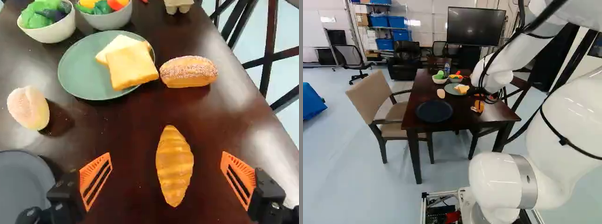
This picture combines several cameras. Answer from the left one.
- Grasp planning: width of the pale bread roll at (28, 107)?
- Roughly 3.8 inches
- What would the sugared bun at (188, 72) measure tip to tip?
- Roughly 5.1 inches
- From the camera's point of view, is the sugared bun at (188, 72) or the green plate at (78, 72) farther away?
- The green plate
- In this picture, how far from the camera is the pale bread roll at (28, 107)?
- Roughly 10.8 inches
